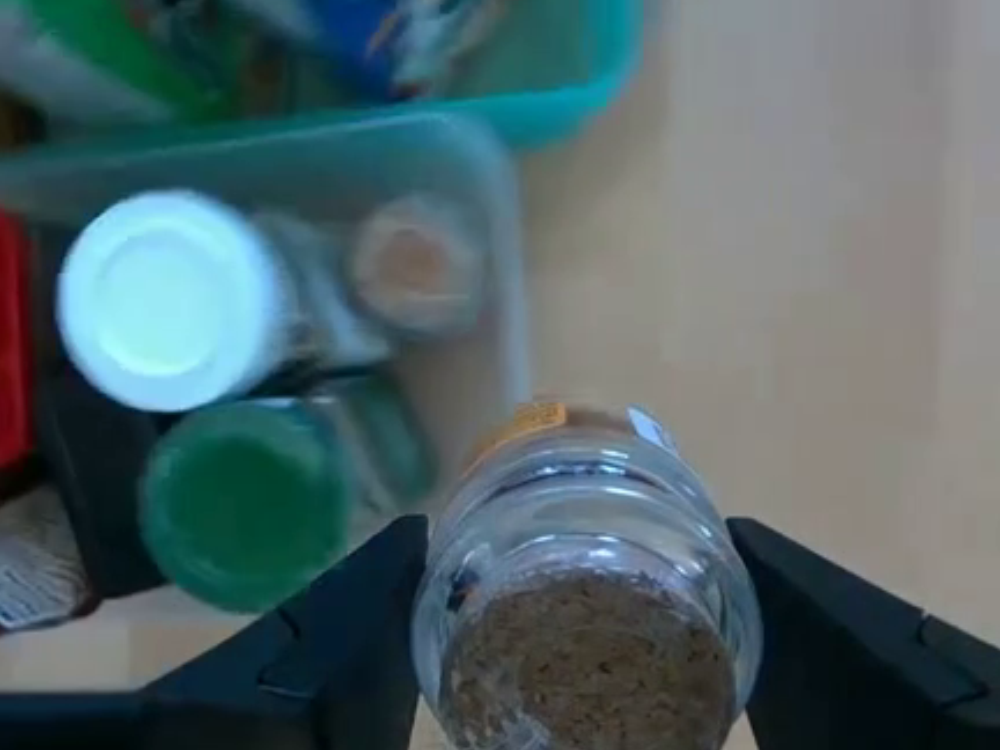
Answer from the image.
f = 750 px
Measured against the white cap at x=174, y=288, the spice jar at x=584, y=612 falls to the right in the image.
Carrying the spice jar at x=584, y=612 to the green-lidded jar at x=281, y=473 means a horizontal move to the left in the frame.
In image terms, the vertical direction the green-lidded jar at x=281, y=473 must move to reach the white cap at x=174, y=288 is up.
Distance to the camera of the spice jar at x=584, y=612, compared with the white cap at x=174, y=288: closer.
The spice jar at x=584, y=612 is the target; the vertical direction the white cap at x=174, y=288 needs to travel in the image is down.
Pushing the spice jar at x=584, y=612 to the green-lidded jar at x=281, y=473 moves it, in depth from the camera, farther
